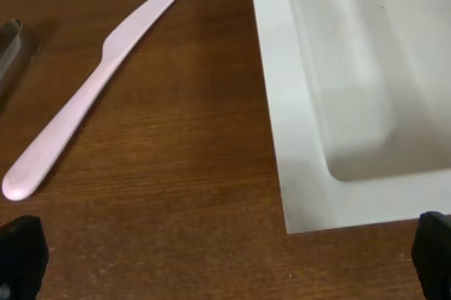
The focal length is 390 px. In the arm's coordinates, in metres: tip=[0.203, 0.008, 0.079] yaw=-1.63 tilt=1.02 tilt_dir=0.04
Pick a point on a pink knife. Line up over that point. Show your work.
Pink knife: pixel (24, 175)
Spot straight below the gripper: (263, 282)
Error right in the image ~ -0.131 m
Error up in the image ~ 0.054 m
Image right, in the arm's axes = (cos(yaw), sin(yaw)) = (cos(-1.63), sin(-1.63)) = (-0.059, -0.998)
Image up, in the arm's axes = (-sin(yaw), cos(yaw)) = (0.998, -0.059)
Move = error right * image right + error up * image up = -0.131 * (-0.059, -0.998) + 0.054 * (0.998, -0.059) = (0.062, 0.128) m
Goal = tip + move = (0.203, 0.008) + (0.062, 0.128) = (0.265, 0.136) m
Distance to move = sqrt(0.062**2 + 0.128**2) = 0.142 m
Lined up to begin with (within 0.02 m)? 0.142 >= 0.02, so no
